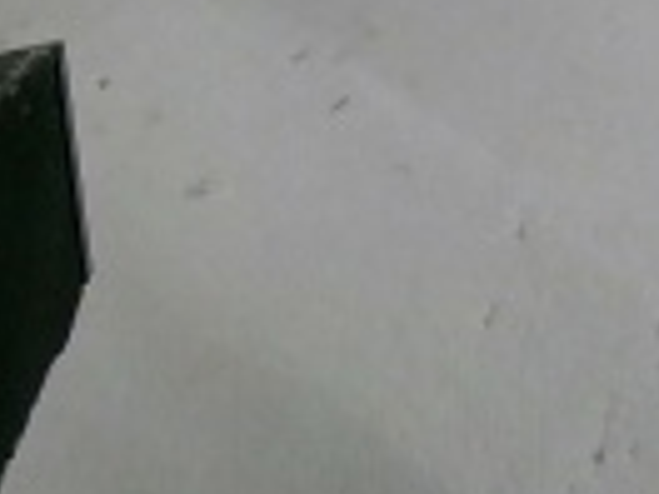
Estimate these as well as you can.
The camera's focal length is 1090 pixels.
<question>What's the camera's distance to the point at <606, 137> in metres? No need to be exact. Digits only.</question>
<answer>0.20</answer>
<question>What's the camera's distance to the point at <187, 381> in metres? No need to be exact. Digits only.</question>
<answer>0.17</answer>
<question>What's the camera's distance to the point at <366, 426> in metres? No need to be exact. Digits only.</question>
<answer>0.16</answer>
<question>What's the camera's distance to the point at <491, 376> in metres? No need to be exact. Digits only.</question>
<answer>0.17</answer>
<question>What's the camera's distance to the point at <561, 172> in metres? No need to be exact. Digits only.</question>
<answer>0.19</answer>
